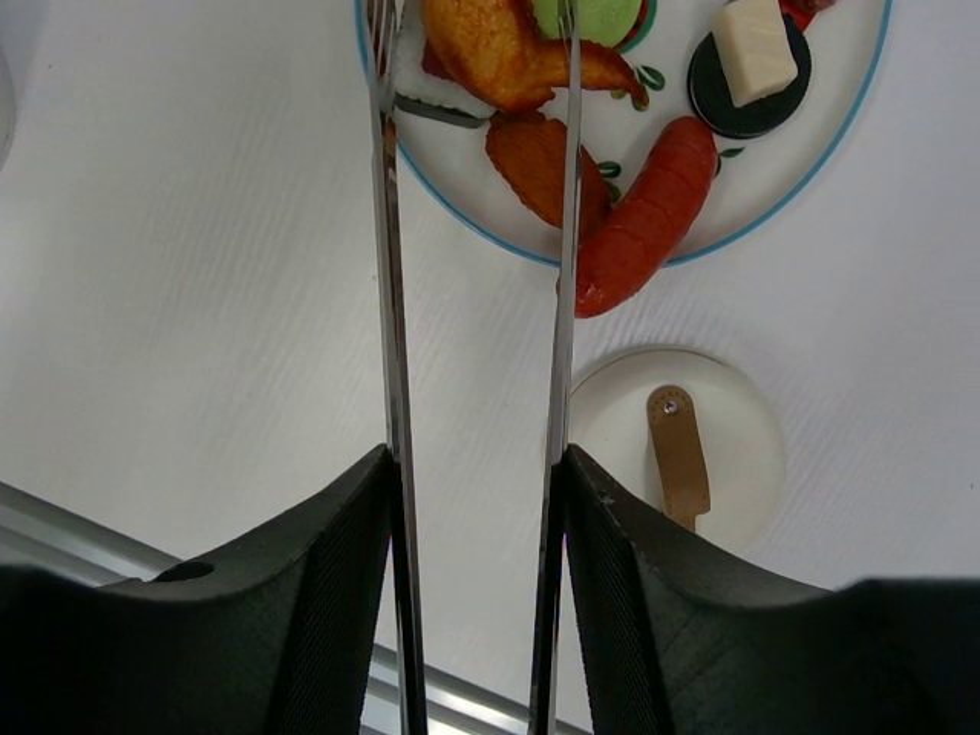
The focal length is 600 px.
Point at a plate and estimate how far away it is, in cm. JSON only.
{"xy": [763, 172], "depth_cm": 24.9}
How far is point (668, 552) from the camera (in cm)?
8.6
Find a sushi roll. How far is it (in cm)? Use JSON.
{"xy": [426, 95], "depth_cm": 22.4}
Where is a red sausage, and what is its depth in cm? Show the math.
Position in the image: (651, 221)
Endpoints: (578, 316), (710, 133)
Span in pixels = sqrt((710 - 578)^2 + (316 - 133)^2) = 226 px
Real span ≈ 8.9 cm
Depth = focal length * real span / span in pixels = 600 * 8.9 / 226 = 23.6 cm
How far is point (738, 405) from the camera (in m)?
0.26
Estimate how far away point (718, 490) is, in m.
0.26
